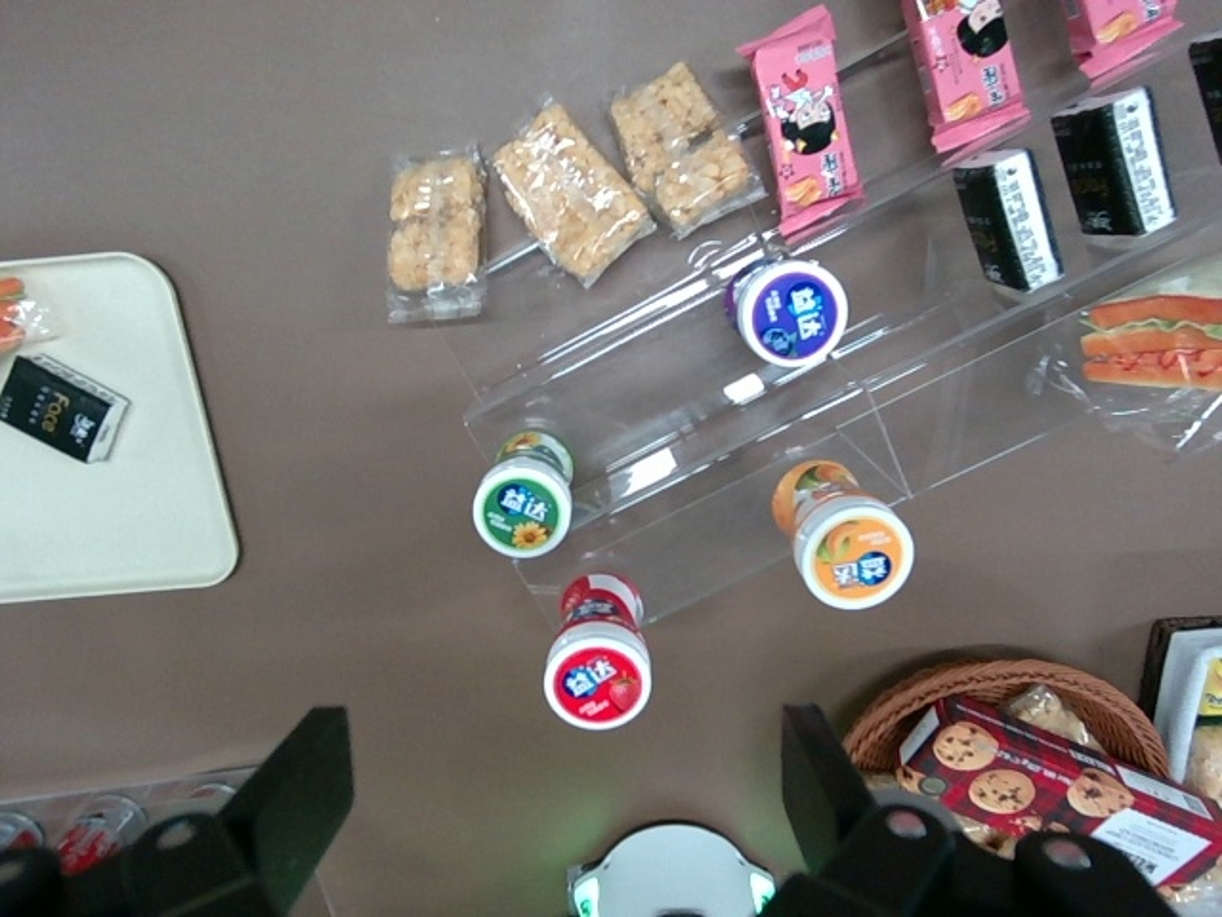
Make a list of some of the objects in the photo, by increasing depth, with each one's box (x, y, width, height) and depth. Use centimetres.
1. white-lidded plastic bottle: [771, 460, 144, 149]; 35.2 cm
2. packaged sandwich: [1027, 254, 195, 203]; 37.5 cm
3. white-lidded plastic bottle: [472, 430, 103, 130]; 41.1 cm
4. pink snack package: [903, 0, 126, 153]; 43.8 cm
5. pink snack package: [737, 6, 126, 233]; 44.0 cm
6. packaged sandwich: [611, 61, 153, 178]; 47.8 cm
7. packaged sandwich: [495, 103, 160, 184]; 49.0 cm
8. packaged sandwich: [388, 147, 97, 176]; 49.6 cm
9. packaged sandwich: [0, 273, 61, 84]; 54.1 cm
10. red cookie box: [899, 695, 323, 191]; 55.8 cm
11. clear acrylic display stand: [437, 0, 785, 621]; 57.5 cm
12. white tray: [0, 252, 239, 350]; 58.9 cm
13. brown wicker basket: [844, 659, 325, 119]; 60.3 cm
14. clear acrylic display stand: [0, 766, 332, 151]; 64.6 cm

